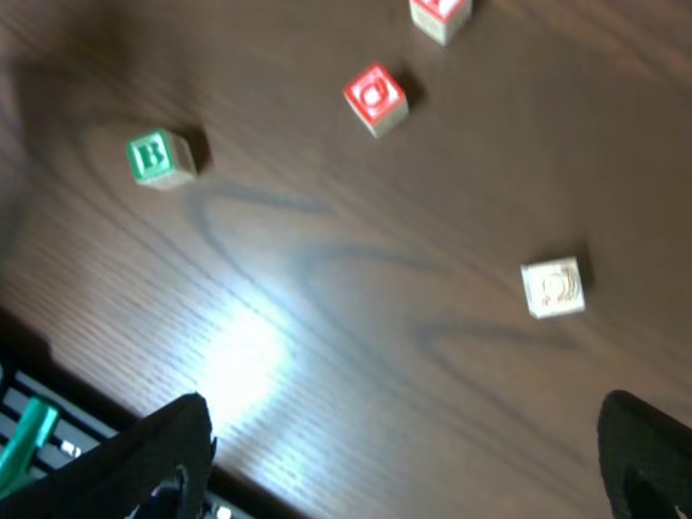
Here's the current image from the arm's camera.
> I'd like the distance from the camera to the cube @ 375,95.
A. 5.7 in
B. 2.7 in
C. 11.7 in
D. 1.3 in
C
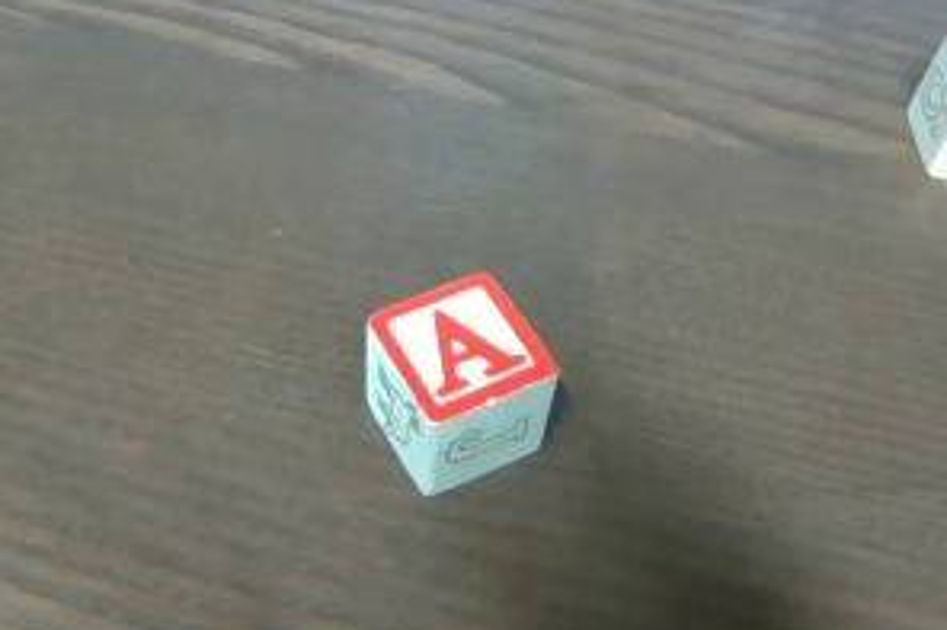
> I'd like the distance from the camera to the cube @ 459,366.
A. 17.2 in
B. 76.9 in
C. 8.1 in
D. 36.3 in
C
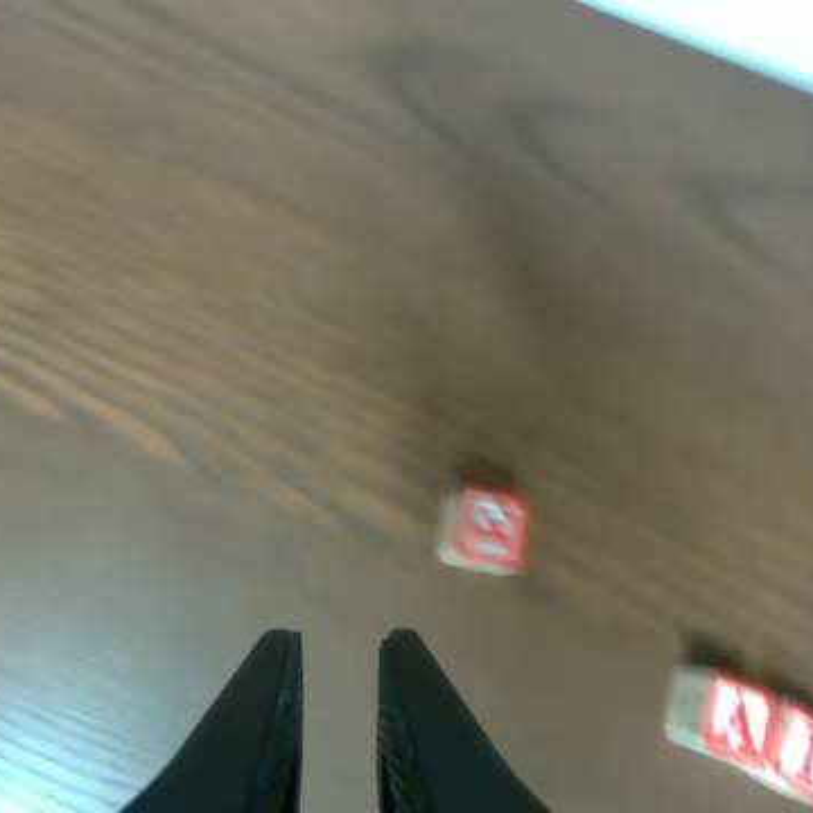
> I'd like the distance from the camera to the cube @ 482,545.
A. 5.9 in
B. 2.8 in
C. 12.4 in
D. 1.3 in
C
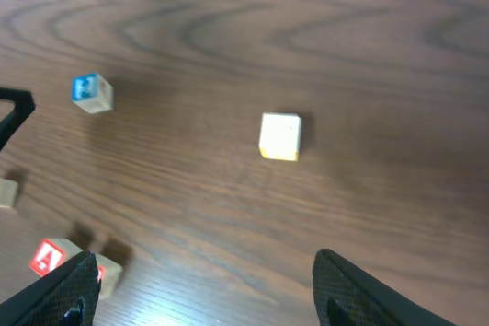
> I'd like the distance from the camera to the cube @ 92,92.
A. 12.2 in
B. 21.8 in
A
